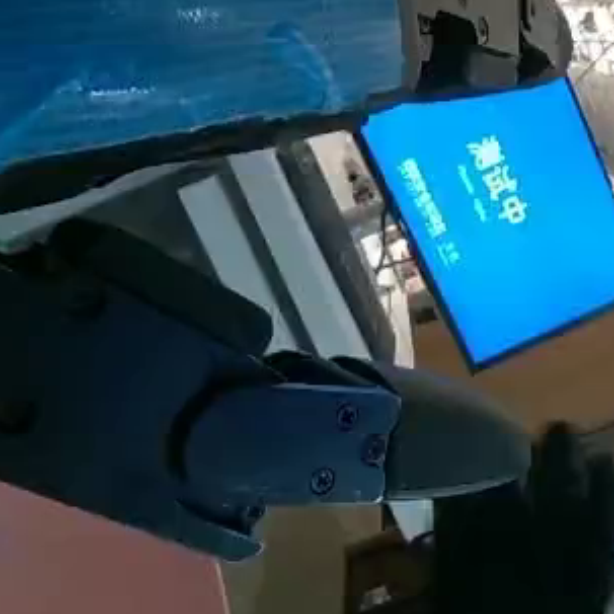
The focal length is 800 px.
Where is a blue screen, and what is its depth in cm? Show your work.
Location: (503, 211)
Edges: (416, 246), (602, 160)
Size in the image = sqrt((602 - 416)^2 + (246 - 160)^2) = 205 px
True size: about 33.5 cm
Depth = focal length * true size / size in the image = 800 * 33.5 / 205 = 130.7 cm
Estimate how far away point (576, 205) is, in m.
1.306
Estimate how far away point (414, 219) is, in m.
1.267
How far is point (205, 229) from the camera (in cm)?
104.5
